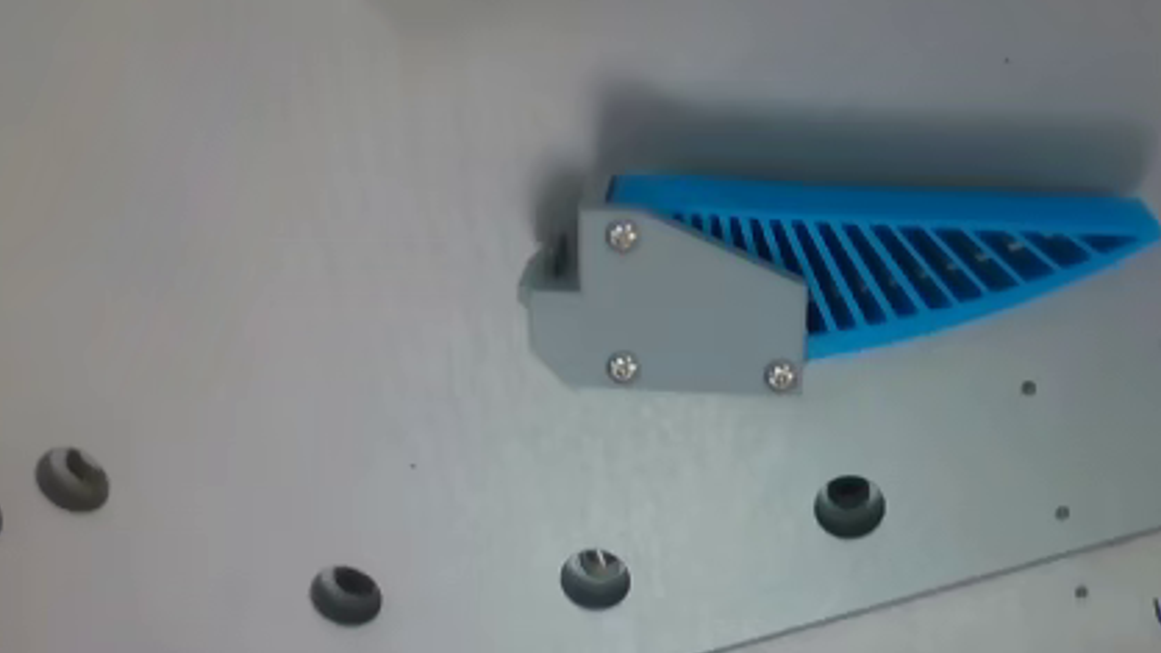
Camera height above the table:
0.398 m
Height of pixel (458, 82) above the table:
0.000 m
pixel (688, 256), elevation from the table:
0.041 m
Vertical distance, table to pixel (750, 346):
0.041 m
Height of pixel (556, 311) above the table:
0.041 m
